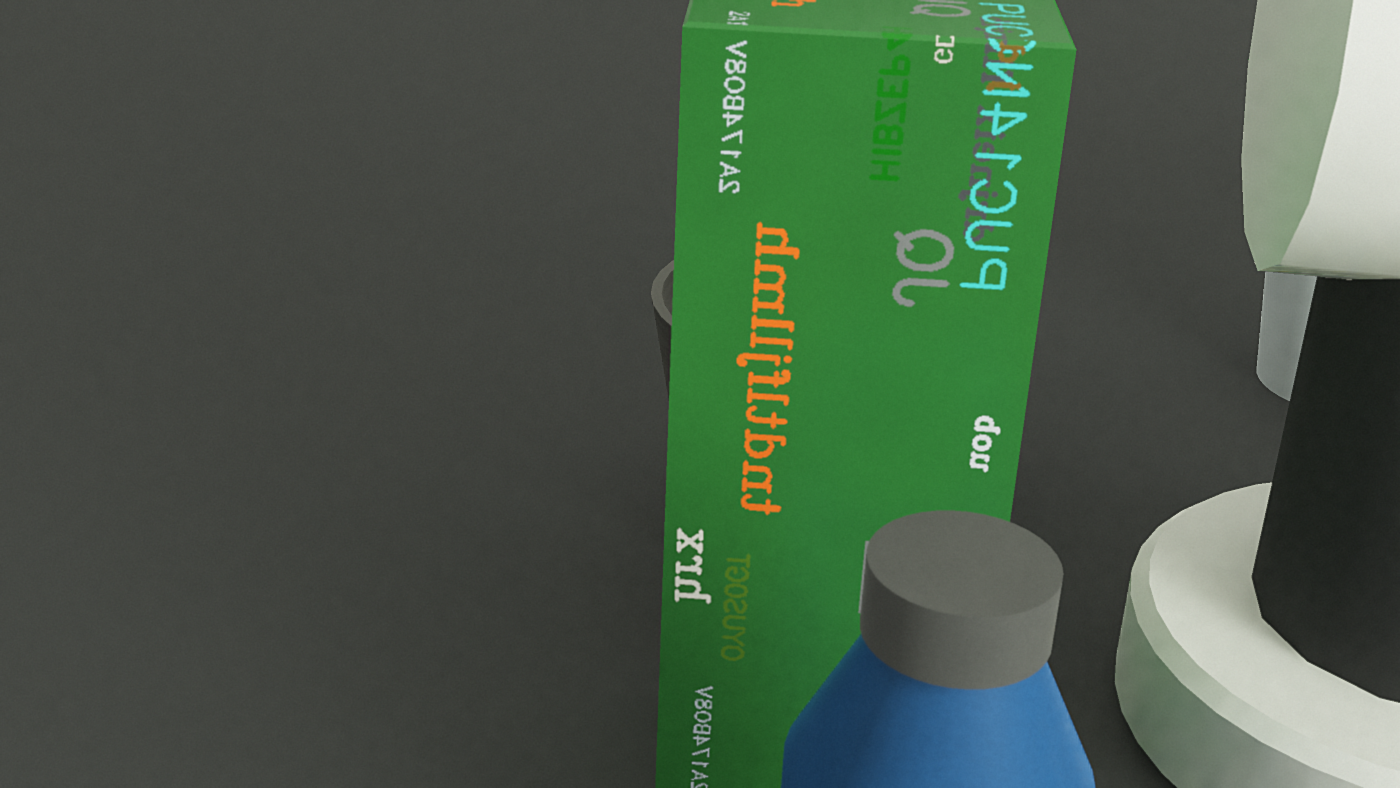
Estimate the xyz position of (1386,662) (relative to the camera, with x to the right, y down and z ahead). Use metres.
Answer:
(0.155, 0.061, 0.397)

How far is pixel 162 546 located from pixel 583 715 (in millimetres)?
143

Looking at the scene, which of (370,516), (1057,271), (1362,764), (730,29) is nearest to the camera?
(730,29)

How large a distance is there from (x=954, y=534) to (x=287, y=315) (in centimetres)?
41.4

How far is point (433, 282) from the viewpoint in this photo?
0.672 meters

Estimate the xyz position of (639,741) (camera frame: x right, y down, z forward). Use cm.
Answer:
(-1.5, 8.5, 43.2)

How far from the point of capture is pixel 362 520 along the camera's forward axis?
51.8 centimetres

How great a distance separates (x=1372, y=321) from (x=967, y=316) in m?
0.110

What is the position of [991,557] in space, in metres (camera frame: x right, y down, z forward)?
(0.045, 0.025, 0.271)

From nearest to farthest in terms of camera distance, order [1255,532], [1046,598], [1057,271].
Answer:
[1046,598] < [1255,532] < [1057,271]

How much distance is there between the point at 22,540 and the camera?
501mm

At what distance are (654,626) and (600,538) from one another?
4.7cm

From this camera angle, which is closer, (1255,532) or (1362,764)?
(1362,764)

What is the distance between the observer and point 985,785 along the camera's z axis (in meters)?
0.265

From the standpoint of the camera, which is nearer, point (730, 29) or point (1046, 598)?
point (1046, 598)

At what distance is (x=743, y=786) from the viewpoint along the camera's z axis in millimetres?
376

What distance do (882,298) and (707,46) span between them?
0.057 metres

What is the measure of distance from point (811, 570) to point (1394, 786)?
0.455 feet

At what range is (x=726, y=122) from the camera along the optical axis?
1.013ft

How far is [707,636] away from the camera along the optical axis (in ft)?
1.178

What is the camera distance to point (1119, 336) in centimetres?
65.3

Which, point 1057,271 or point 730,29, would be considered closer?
point 730,29

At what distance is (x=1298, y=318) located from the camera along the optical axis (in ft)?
1.955
